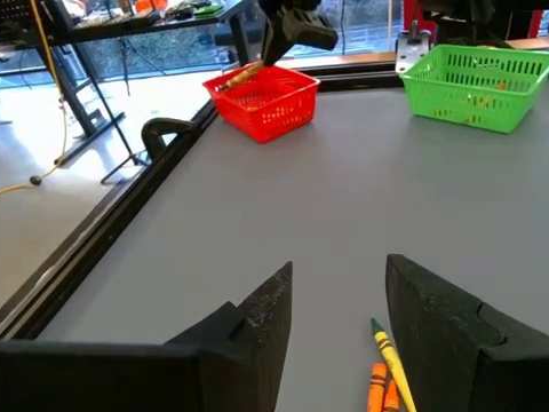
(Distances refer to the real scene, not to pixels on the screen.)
[INFO] d(the spot at pixel (483,171), the spot at pixel (119,232)): 0.386 m
[INFO] depth at the spot at pixel (490,301): 0.253 m
[INFO] the spot at pixel (429,116) z distance from camera: 0.466 m
[INFO] the spot at pixel (389,108) z distance from camera: 0.511 m
[INFO] shallower of the spot at pixel (483,171) and the spot at pixel (300,359): The spot at pixel (300,359)
[INFO] the spot at pixel (312,121) depth (from camera): 0.520 m
[INFO] camera-to-spot at pixel (119,232) distance: 0.403 m
[INFO] spatial distance the spot at pixel (300,359) to the spot at pixel (429,116): 0.359 m
